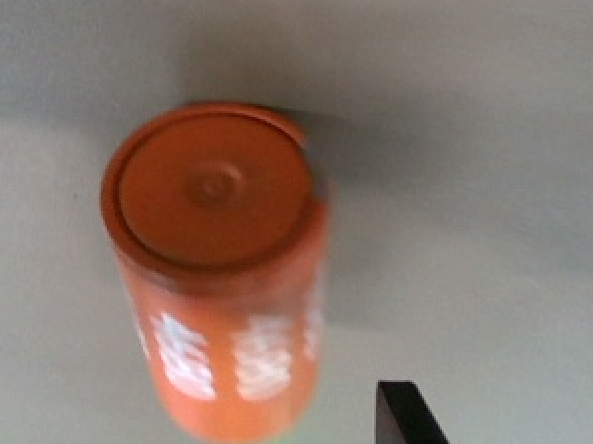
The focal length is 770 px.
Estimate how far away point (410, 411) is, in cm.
13.7
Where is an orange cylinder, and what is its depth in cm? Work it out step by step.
Pixel: (215, 206)
Edges: (131, 301), (327, 242)
Apparent size = sqrt((327 - 131)**2 + (301 - 242)**2) = 205 px
True size ~ 4.1 cm
Depth = focal length * true size / apparent size = 770 * 4.1 / 205 = 15.4 cm
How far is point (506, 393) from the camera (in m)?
0.243
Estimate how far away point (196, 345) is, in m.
0.155
